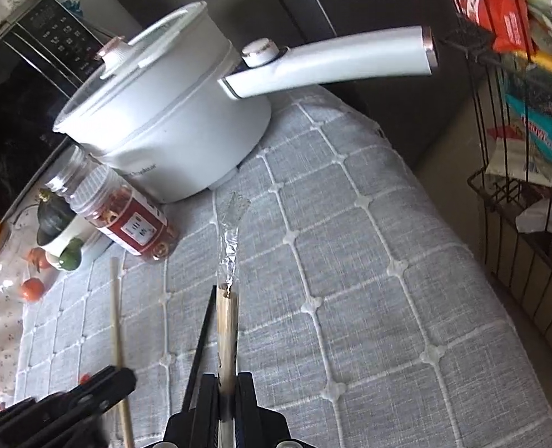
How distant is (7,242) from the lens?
1.409ft

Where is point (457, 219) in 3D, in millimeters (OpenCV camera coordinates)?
(327, -23, 559)

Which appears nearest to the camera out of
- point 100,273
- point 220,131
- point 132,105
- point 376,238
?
point 376,238

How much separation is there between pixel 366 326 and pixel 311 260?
76 millimetres

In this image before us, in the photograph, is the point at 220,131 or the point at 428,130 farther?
the point at 428,130

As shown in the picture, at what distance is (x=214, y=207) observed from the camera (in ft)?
1.240

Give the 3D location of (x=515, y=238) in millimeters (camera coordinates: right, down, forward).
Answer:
(278, 0, 327)

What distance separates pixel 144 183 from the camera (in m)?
0.369

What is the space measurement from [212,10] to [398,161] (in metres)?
0.461

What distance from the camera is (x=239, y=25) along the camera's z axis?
1.772 feet

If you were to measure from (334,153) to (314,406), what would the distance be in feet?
0.795

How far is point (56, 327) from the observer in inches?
15.72

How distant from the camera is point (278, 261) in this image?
0.969 ft

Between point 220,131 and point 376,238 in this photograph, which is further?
point 220,131

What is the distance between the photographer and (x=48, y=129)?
1.659 ft

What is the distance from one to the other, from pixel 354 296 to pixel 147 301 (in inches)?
8.73

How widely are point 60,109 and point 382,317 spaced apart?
60.1cm

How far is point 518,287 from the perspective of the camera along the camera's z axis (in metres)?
0.368

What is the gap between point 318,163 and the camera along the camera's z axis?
0.348m

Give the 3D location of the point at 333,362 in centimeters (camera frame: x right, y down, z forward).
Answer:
(4.2, 9.3, 21.9)

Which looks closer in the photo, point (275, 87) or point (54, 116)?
point (275, 87)

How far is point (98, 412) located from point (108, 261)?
315mm

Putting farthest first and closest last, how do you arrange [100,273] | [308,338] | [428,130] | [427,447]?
[428,130] > [100,273] > [308,338] > [427,447]
